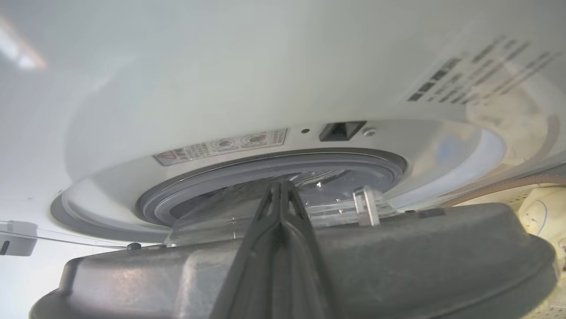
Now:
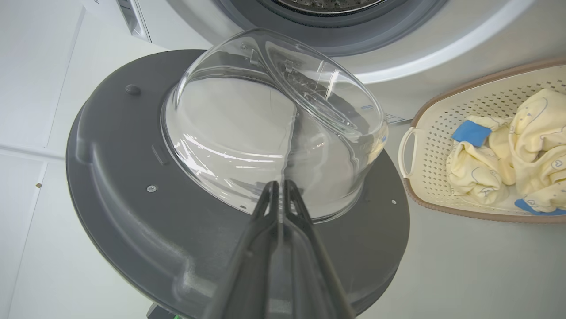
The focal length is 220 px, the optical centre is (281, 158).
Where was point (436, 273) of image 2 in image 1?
out of view
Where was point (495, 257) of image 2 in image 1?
out of view
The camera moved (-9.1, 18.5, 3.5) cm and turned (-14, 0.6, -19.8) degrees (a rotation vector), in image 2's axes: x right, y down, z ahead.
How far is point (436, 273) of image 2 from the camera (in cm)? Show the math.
Match in image 1: out of view, so can't triangulate
Estimated depth ≈ 49.7 cm
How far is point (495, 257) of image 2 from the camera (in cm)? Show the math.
Match in image 1: out of view, so can't triangulate
Estimated depth ≈ 40.3 cm
